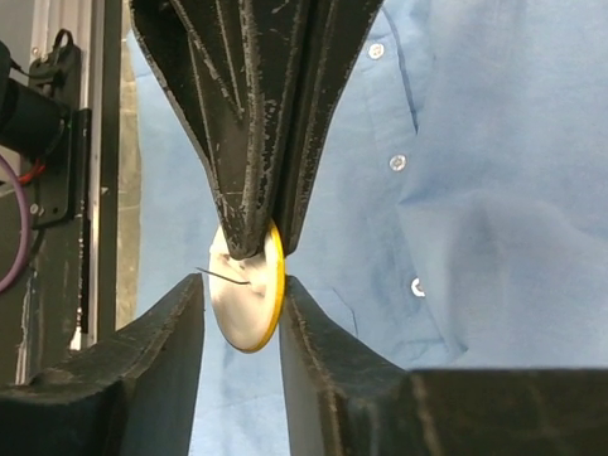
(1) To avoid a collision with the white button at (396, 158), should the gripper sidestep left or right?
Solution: left
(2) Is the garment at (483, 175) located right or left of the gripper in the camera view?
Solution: right
